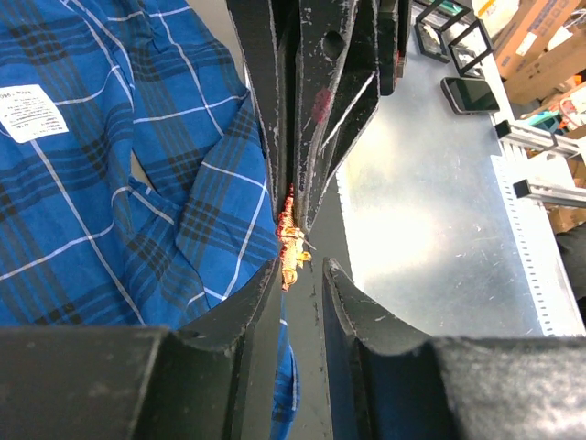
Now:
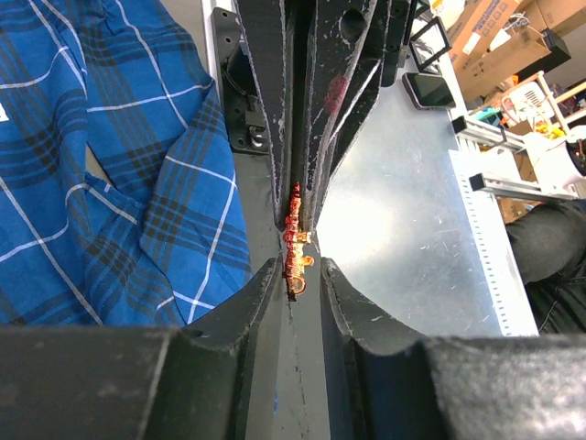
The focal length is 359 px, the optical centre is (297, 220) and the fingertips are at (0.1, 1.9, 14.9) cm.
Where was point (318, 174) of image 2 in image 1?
[309, 177]
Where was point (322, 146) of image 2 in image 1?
[312, 151]
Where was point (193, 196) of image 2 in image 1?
[226, 199]
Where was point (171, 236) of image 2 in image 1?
[204, 236]
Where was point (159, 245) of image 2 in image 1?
[193, 244]
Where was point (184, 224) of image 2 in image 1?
[217, 225]
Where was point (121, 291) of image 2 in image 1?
[156, 284]
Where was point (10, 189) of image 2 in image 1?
[67, 191]
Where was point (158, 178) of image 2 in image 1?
[195, 182]
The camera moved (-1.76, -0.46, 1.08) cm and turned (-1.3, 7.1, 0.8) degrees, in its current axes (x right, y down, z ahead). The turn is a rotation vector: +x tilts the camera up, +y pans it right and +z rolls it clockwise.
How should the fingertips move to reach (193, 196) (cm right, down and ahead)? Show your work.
Match in image 1: (226, 199)
Lens distortion: small
Without the rotation = (226, 199) rotated by (1.3, -7.1, -0.8) degrees = (178, 191)
Parallax in x = 178 − 193 = -15 px
Pixels from centre = 178 − 297 = -119 px
Depth = (focal length × move right − pixels from centre × move ahead) ÷ parallax = (359 × (-1.76) − (-119) × 1.08) ÷ (-15) = (-631.84 − (-128.52)) ÷ (-15) = -503.32 ÷ (-15) = 33.6 cm
Right of the camera = (x − centre x) × depth ÷ focal length = (193 − 297) × 33.6 ÷ 359 = -9.7 cm
Down from the camera = (y − centre y) × depth ÷ focal length = (196 − 220) × 33.6 ÷ 359 = -2.2 cm
Offset = (right, down, depth) − fingertips = (-9.7, -2.2, 33.6) − (0.1, 1.9, 14.9) = (-9.8, -4.1, 18.7) cm
If I closed now, would that point be between the fingertips? no
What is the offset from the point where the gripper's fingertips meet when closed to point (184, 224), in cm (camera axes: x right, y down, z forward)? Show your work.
Match in image 1: (217, 225)
Lens distortion: small
Without the rotation = (217, 225) rotated by (1.3, -7.1, -0.8) degrees = (169, 218)
Parallax in x = 169 − 184 = -15 px
Pixels from centre = 169 − 297 = -128 px
Depth = (focal length × move right − pixels from centre × move ahead) ÷ parallax = (359 × (-1.76) − (-128) × 1.08) ÷ (-15) = (-631.84 − (-138.24)) ÷ (-15) = -493.6 ÷ (-15) = 32.9 cm
Right of the camera = (x − centre x) × depth ÷ focal length = (184 − 297) × 32.9 ÷ 359 = -10.4 cm
Down from the camera = (y − centre y) × depth ÷ focal length = (224 − 220) × 32.9 ÷ 359 = 0.4 cm
Offset = (right, down, depth) − fingertips = (-10.4, 0.4, 32.9) − (0.1, 1.9, 14.9) = (-10.5, -1.5, 18.0) cm
If I closed now, would that point be between the fingertips? no
